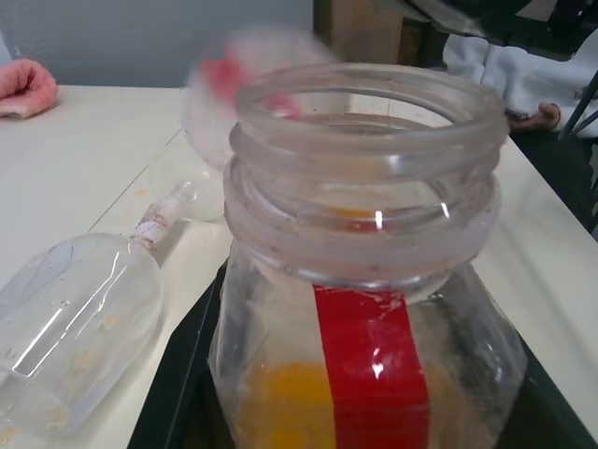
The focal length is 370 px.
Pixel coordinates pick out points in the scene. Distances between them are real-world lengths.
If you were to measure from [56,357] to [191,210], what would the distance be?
170 mm

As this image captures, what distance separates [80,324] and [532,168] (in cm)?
40.6

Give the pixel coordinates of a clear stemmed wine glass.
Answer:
(79, 323)

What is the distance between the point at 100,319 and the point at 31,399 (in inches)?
1.95

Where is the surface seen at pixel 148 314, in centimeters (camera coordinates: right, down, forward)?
(-9.7, 5.7, 23.1)

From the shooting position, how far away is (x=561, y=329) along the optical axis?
0.768 ft

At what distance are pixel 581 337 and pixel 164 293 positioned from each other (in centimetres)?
27.6

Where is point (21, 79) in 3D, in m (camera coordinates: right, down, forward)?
(-0.463, -0.240, 0.593)

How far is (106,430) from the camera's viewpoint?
0.185 meters

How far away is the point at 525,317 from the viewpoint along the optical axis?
24.1 cm

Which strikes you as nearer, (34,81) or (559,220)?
(559,220)

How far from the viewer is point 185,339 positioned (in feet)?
0.222

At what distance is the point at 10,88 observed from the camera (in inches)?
23.14

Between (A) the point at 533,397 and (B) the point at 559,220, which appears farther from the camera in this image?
(B) the point at 559,220

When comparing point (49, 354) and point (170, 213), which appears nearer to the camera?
point (49, 354)

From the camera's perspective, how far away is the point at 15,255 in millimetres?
297

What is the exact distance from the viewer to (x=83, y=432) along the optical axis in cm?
18.4

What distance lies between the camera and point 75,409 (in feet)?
0.630
